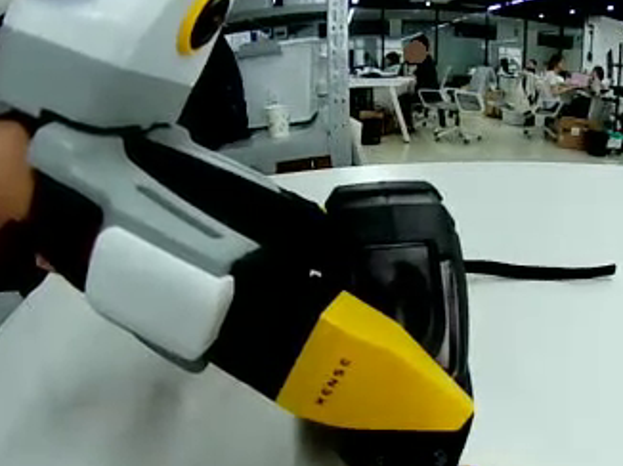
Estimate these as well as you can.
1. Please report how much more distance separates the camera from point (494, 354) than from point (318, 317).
88 millimetres
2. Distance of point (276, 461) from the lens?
133 millimetres
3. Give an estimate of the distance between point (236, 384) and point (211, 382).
13 millimetres
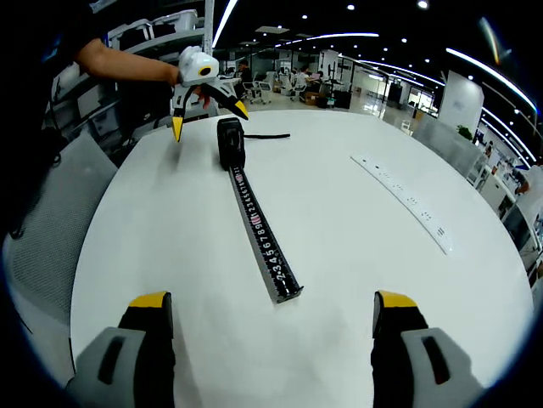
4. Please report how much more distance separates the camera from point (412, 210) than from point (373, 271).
78 millimetres
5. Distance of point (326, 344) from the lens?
126 millimetres
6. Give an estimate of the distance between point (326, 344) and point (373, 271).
101 millimetres
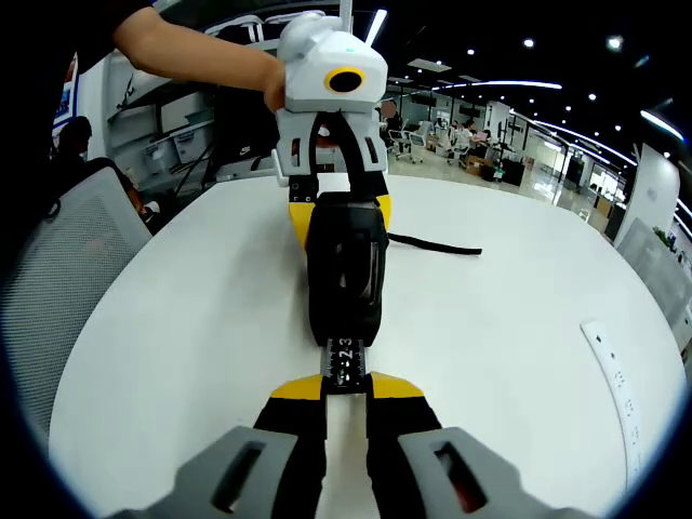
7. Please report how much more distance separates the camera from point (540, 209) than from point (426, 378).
310 millimetres
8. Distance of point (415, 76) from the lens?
4002 millimetres
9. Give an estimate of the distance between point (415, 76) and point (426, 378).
6371 millimetres
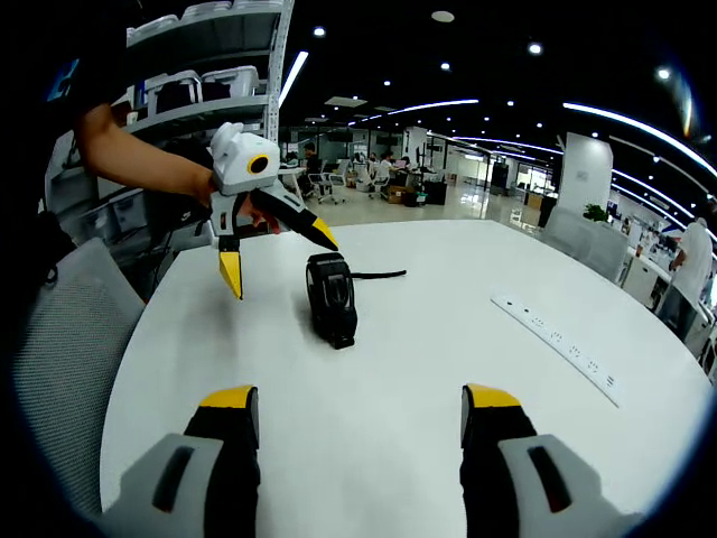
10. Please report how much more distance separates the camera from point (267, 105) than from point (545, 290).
365 millimetres
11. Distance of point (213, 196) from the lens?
228 millimetres
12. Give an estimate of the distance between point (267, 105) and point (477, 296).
1055 millimetres
